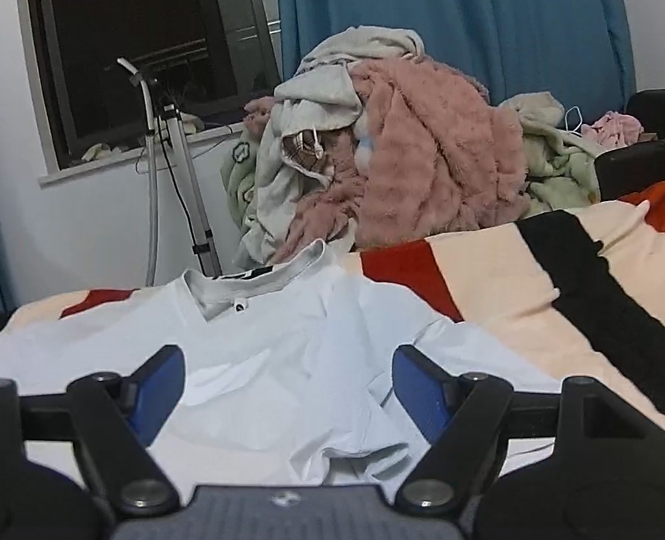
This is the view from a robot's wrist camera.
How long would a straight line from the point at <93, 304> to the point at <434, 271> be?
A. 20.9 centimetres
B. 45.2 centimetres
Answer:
B. 45.2 centimetres
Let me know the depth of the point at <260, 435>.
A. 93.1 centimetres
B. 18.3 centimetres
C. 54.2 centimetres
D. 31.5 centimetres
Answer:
D. 31.5 centimetres
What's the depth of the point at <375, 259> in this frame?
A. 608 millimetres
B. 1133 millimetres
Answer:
A. 608 millimetres
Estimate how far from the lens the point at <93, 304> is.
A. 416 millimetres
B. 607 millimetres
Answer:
B. 607 millimetres
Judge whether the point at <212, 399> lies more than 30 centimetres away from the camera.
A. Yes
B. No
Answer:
A. Yes
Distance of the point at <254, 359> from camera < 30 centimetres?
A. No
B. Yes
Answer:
A. No
